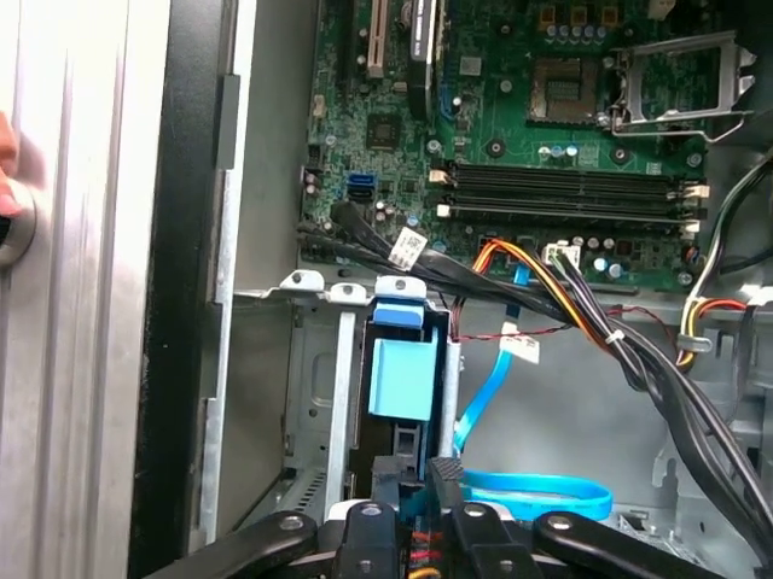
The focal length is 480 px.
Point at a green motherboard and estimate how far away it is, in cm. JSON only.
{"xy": [522, 91], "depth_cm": 29.8}
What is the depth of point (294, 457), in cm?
32.6
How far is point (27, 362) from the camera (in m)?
0.352
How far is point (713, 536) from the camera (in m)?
0.257
